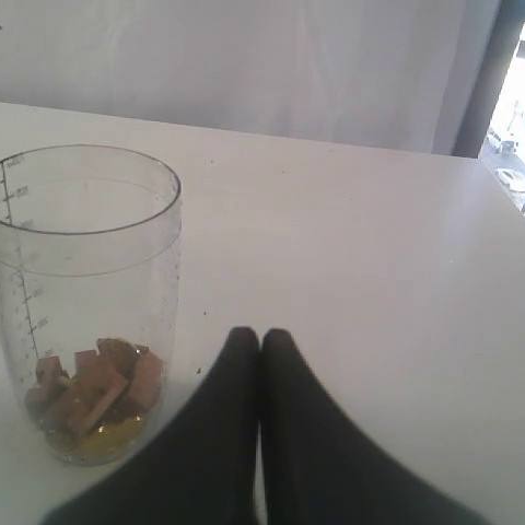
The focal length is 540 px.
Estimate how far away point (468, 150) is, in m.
0.787
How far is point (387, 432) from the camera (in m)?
0.316
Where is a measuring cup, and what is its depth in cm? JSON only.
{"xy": [79, 221], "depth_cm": 26.4}
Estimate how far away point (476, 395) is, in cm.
34.8
